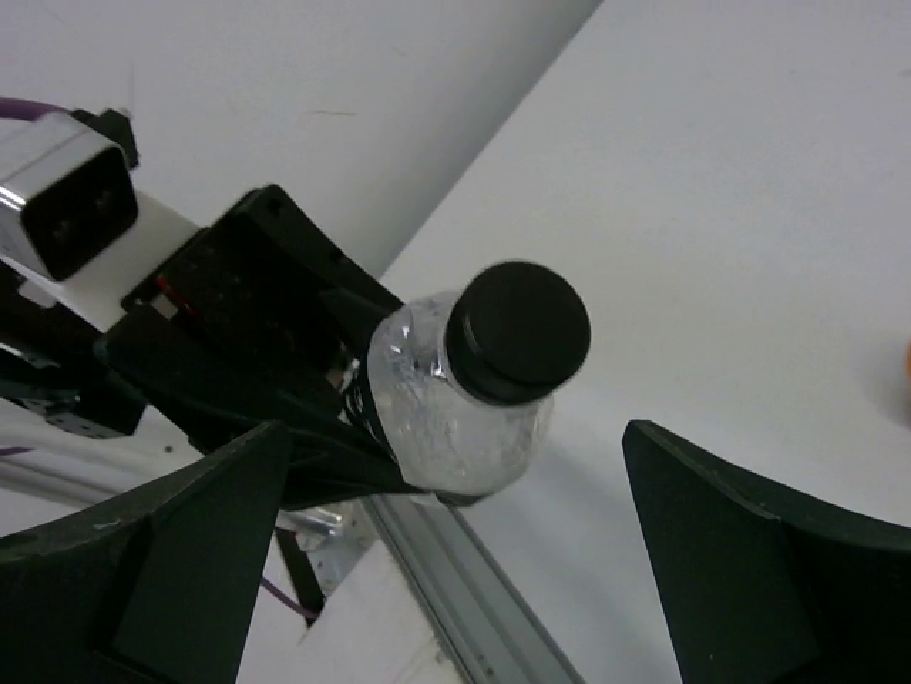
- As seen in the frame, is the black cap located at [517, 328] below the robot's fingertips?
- no
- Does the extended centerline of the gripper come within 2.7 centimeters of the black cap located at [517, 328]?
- no
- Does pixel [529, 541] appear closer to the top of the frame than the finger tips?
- no
